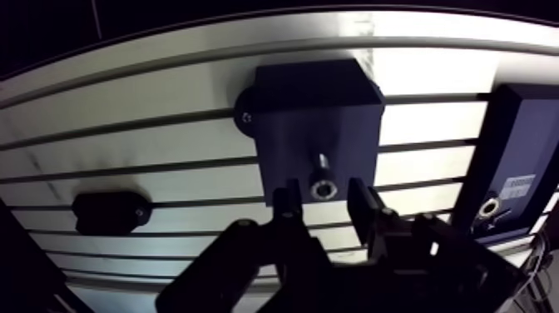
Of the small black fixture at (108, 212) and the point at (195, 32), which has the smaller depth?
The point at (195, 32), it seems.

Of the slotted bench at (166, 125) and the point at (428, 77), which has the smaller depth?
The point at (428, 77), it seems.

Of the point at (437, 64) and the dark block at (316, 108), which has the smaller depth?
The dark block at (316, 108), it seems.

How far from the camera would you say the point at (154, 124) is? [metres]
About 0.264 m from the camera.

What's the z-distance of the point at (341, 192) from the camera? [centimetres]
21.0 cm from the camera.

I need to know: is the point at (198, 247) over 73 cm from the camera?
No

